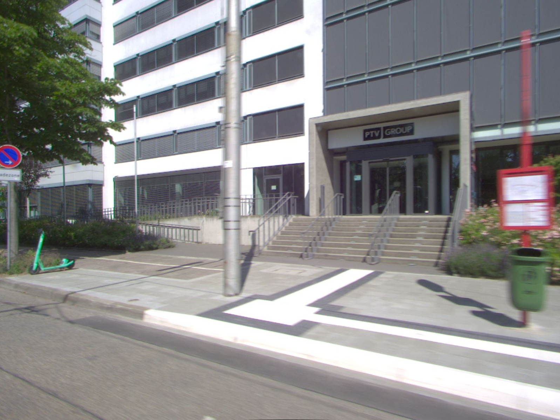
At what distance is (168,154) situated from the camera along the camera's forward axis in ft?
81.2

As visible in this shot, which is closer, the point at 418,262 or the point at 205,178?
the point at 418,262

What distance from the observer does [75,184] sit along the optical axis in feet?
93.3

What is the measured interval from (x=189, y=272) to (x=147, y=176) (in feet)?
61.3

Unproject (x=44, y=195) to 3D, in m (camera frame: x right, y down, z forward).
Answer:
(-21.22, -1.26, 31.51)

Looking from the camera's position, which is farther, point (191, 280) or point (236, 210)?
point (191, 280)

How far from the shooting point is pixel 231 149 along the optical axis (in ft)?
20.5

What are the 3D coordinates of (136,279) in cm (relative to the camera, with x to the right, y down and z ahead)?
(-337, 157, 811)

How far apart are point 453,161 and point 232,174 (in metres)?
13.5

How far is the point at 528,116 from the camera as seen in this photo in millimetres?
4051

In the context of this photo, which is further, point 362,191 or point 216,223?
point 216,223

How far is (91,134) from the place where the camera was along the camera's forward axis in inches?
439

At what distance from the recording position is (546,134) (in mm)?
12708

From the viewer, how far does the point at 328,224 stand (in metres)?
12.6

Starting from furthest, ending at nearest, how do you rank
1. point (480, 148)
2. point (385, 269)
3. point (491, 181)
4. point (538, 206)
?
1. point (491, 181)
2. point (480, 148)
3. point (385, 269)
4. point (538, 206)

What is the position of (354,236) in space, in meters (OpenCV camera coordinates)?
(2.50, 0.87, 11.47)

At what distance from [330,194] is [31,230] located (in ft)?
53.9

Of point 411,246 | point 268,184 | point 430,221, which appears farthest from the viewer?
point 268,184

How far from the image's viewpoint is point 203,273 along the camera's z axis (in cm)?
870

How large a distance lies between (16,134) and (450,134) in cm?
1498

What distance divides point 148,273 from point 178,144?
16.9m

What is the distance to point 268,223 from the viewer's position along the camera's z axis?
48.7 feet

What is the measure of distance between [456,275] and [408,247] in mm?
2456
